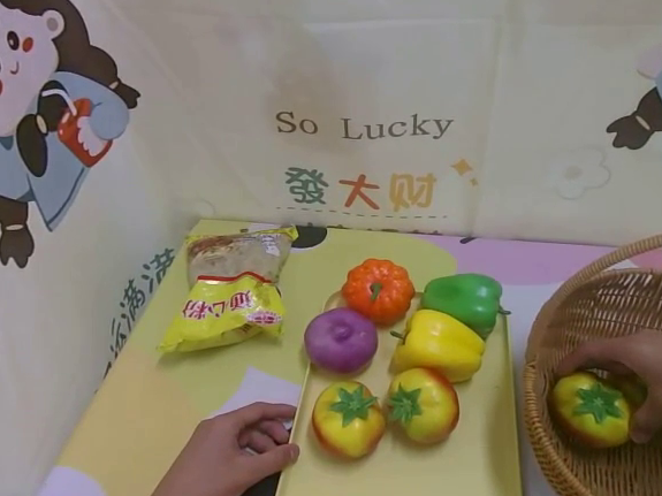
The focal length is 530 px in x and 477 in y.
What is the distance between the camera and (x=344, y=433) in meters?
0.49

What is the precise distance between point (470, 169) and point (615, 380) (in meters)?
0.31

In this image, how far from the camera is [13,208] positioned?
512mm

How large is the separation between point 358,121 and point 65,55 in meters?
0.32

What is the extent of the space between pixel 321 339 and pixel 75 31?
44.0cm

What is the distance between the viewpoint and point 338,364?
563mm

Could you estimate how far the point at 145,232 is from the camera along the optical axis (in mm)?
807

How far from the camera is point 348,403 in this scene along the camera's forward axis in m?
0.51

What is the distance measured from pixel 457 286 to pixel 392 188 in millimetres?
179

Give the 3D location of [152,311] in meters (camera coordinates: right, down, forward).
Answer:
(-0.215, 0.084, 0.680)

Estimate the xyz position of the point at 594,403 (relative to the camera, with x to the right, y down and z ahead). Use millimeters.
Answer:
(234, 154, 462)

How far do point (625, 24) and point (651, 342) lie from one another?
339 millimetres

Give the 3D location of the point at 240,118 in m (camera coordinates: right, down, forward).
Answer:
(-0.109, -0.175, 0.652)

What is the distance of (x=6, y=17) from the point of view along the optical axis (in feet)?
1.62

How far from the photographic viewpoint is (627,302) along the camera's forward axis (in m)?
0.54

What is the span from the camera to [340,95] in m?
0.59

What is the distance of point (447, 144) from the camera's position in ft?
2.08
